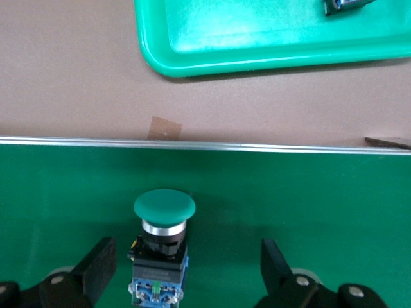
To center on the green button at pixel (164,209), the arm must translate left.
